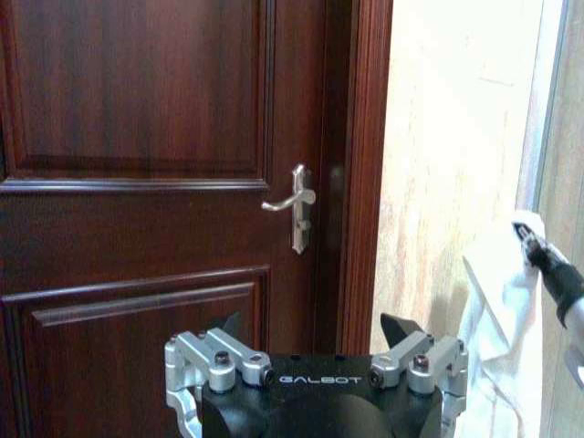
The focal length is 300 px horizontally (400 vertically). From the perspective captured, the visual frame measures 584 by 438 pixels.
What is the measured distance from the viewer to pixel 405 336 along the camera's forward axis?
0.172 meters

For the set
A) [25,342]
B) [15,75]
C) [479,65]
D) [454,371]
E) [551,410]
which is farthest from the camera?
[551,410]

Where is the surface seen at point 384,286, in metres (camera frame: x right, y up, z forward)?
(0.205, -0.112, 0.702)

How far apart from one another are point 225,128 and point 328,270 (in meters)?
0.325

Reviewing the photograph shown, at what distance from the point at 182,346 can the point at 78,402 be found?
57.5cm

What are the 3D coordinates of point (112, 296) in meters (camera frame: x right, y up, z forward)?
(-0.351, -0.104, 0.559)

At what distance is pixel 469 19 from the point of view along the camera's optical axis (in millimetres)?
700

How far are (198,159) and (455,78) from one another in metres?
0.606

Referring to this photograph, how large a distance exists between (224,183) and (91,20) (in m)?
0.299

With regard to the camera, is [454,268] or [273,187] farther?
[454,268]

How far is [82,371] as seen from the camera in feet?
1.827

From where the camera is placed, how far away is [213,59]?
0.578 meters

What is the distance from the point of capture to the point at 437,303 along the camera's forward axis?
784mm

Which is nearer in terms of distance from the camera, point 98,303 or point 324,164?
point 98,303

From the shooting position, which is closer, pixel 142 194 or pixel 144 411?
pixel 142 194

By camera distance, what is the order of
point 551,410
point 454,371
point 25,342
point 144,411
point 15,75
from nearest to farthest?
point 454,371, point 15,75, point 25,342, point 144,411, point 551,410

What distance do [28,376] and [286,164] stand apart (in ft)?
1.848

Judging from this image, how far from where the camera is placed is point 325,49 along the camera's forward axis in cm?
66.3

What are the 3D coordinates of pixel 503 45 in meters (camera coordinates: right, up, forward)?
(0.523, 0.340, 0.755)

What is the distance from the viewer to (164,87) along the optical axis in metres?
0.550

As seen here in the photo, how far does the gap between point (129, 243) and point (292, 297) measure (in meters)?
0.362

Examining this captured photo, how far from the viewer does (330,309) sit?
26.93 inches

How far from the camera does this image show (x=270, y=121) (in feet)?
2.099
